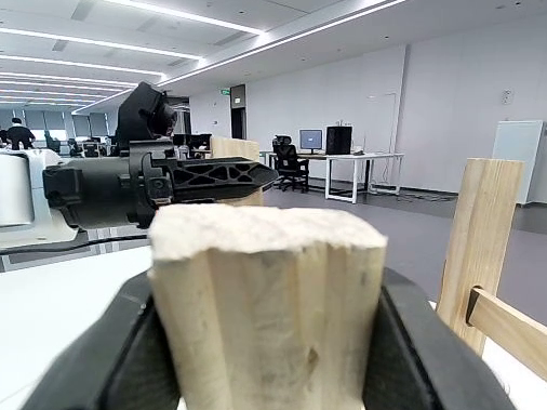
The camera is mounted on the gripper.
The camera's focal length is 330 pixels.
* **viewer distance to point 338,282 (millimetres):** 65
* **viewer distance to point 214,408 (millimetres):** 70
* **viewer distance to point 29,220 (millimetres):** 199
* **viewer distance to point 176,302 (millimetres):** 63
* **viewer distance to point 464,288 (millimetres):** 219
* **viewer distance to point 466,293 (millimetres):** 219
